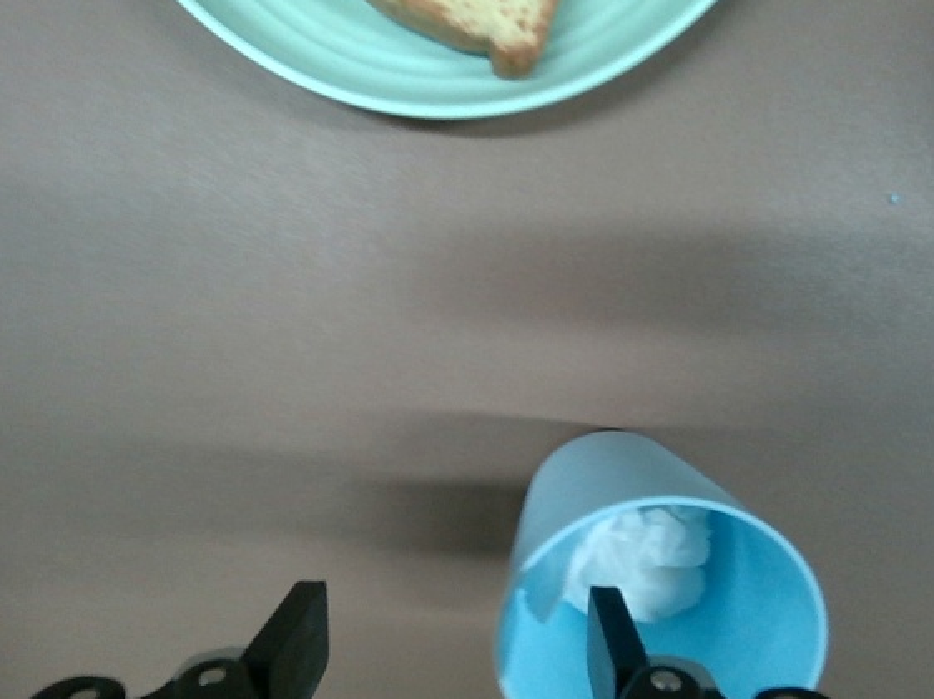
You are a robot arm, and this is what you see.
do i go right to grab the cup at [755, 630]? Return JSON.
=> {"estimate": true}
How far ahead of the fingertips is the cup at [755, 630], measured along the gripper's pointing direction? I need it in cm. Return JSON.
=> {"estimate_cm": 0.9}
